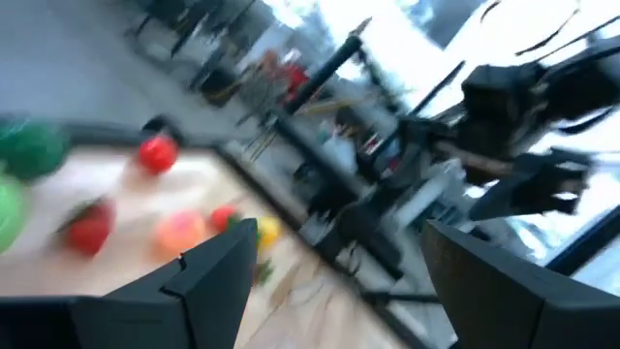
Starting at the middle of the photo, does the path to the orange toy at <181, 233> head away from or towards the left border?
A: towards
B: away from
A
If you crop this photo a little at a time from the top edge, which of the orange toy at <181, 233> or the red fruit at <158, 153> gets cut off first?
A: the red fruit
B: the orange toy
A
